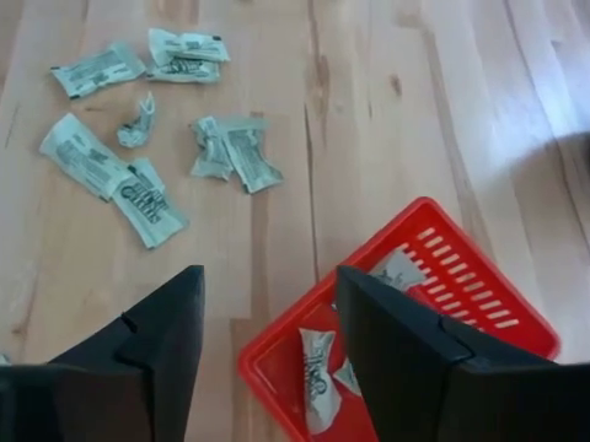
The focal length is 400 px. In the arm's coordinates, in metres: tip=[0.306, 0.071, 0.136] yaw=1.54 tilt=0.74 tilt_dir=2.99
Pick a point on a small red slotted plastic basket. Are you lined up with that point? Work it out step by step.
Small red slotted plastic basket: pixel (466, 290)
Where the gripper would land if it went straight down: (232, 337)
Offset right in the image ≈ 0.144 m
Offset up in the image ≈ 0.027 m
Image right, in the arm's axes = (cos(yaw), sin(yaw)) = (cos(1.54), sin(1.54)) = (0.031, 1.000)
Image up, in the arm's axes = (-sin(yaw), cos(yaw)) = (-1.000, 0.031)
Move = offset right × image right + offset up × image up = 0.144 × (0.031, 1.000) + 0.027 × (-1.000, 0.031) = (-0.023, 0.145) m
Goal = tip + move = (0.306, 0.071) + (-0.023, 0.145) = (0.283, 0.216) m
Distance to move = √((-0.023)² + 0.145²) = 0.147 m
Lined up (within 0.02 m)? 0.147 ≥ 0.02, so no
